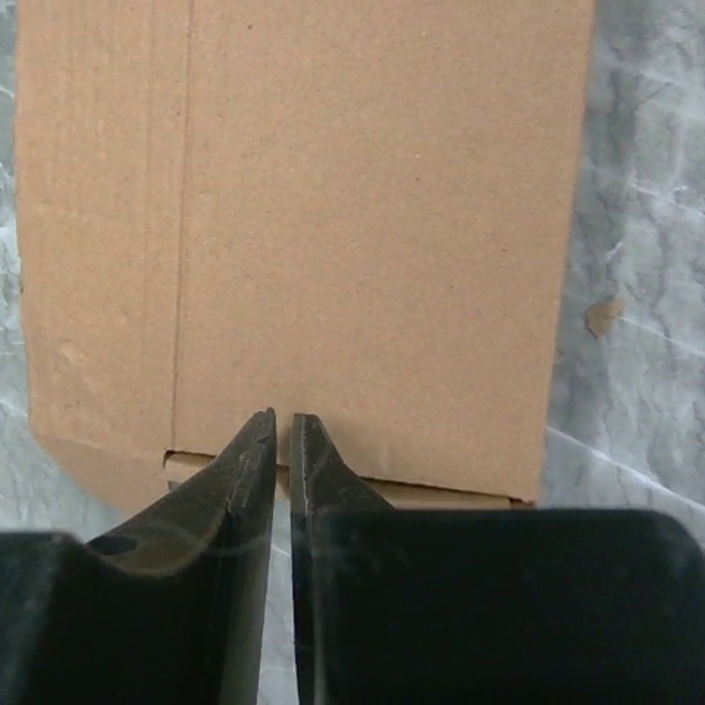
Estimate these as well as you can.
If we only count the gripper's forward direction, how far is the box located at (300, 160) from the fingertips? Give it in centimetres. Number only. 4.8
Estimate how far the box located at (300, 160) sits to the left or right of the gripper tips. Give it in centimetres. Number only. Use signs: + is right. 0.3
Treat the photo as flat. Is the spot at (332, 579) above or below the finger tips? below
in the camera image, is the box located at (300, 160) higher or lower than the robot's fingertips higher
